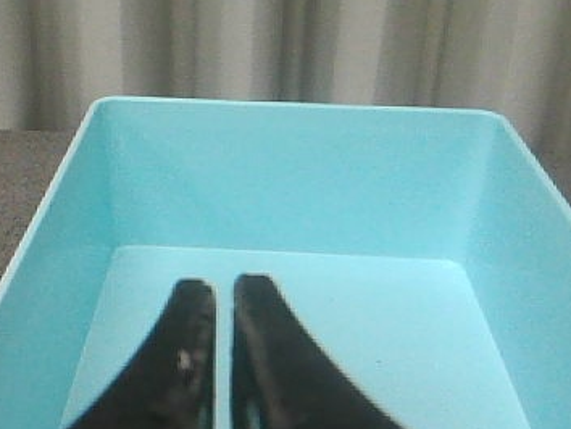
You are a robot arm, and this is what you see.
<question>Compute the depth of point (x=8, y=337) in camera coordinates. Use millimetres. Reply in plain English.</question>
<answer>The distance from the camera to point (x=8, y=337) is 295 millimetres.</answer>
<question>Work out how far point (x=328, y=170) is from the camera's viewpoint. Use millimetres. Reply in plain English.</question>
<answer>In this image, the depth of point (x=328, y=170) is roughly 478 millimetres.</answer>
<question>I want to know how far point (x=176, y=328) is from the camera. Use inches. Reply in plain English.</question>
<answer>Seen from the camera, point (x=176, y=328) lies at a depth of 3.7 inches.</answer>
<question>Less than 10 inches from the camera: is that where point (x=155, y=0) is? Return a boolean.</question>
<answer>False</answer>
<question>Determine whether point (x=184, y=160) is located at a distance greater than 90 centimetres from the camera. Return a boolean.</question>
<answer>False</answer>
